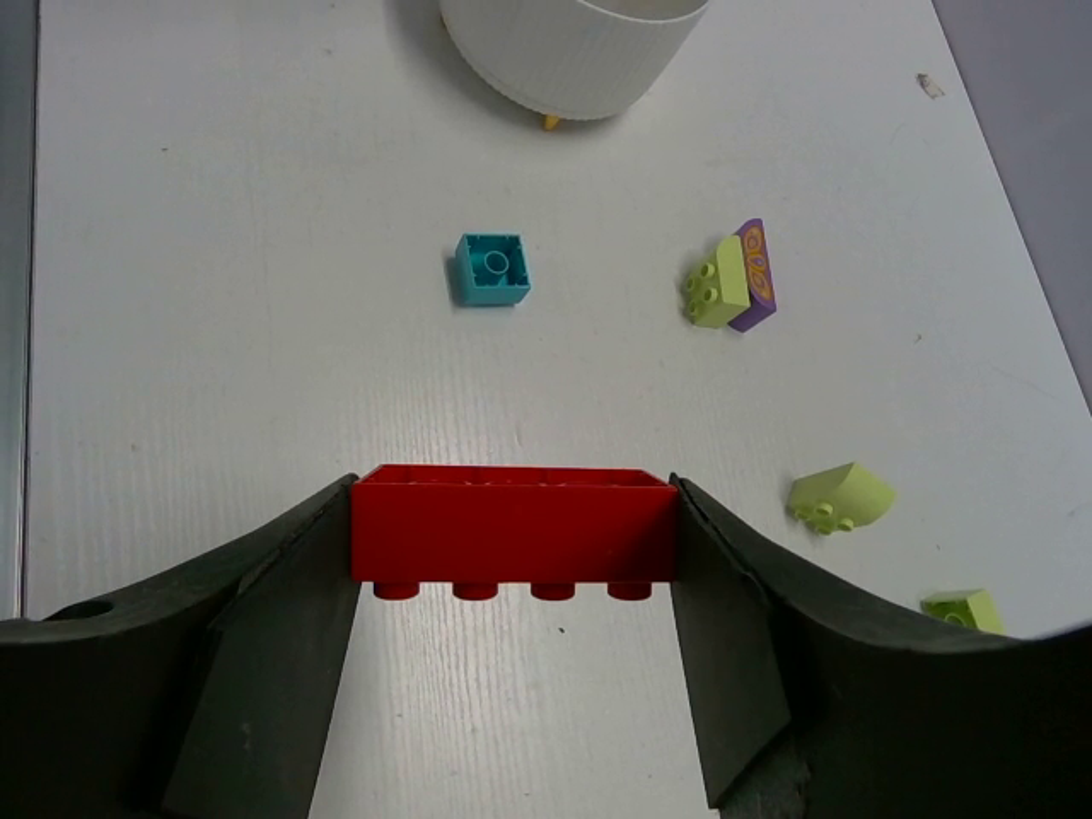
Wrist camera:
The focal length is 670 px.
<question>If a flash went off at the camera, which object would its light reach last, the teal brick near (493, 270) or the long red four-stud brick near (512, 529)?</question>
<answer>the teal brick</answer>
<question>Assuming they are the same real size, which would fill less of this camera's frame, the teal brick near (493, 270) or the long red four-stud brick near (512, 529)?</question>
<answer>the teal brick</answer>
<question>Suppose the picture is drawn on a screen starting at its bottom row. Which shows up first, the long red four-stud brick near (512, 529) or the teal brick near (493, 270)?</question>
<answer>the long red four-stud brick</answer>
